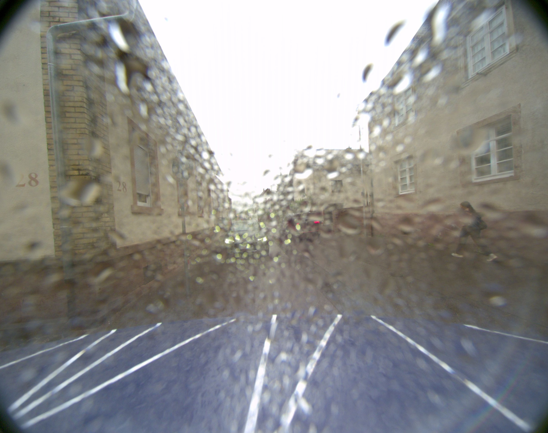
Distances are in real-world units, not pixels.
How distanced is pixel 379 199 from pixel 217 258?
824 cm

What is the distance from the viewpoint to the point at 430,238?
6896 millimetres

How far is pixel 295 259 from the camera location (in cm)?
753

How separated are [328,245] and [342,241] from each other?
1.43 meters

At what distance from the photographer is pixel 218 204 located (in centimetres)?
2545

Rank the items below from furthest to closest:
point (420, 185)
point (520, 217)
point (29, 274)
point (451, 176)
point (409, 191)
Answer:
point (409, 191) → point (420, 185) → point (451, 176) → point (520, 217) → point (29, 274)

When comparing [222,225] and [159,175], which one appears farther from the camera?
[222,225]

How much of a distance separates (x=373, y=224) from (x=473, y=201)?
4721 millimetres

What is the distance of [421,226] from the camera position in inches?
284

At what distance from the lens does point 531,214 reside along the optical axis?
436 centimetres

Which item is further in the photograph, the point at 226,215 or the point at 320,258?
the point at 226,215

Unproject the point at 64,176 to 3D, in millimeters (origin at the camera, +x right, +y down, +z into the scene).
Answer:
(-3086, -619, 2818)

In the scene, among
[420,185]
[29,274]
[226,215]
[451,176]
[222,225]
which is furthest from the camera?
[226,215]

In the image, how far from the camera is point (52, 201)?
2.71 metres

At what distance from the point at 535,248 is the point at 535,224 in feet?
1.74

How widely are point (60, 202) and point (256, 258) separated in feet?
19.1

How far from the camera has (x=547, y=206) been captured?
4100 mm

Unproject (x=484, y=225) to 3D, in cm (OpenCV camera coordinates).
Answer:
(508, 17, 466)

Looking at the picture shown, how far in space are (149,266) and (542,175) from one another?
9106 millimetres

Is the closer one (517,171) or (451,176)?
(517,171)

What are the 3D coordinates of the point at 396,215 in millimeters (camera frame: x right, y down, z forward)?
(5394, -144, 8561)

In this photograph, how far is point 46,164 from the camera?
9.19 ft

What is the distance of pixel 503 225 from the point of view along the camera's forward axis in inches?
190
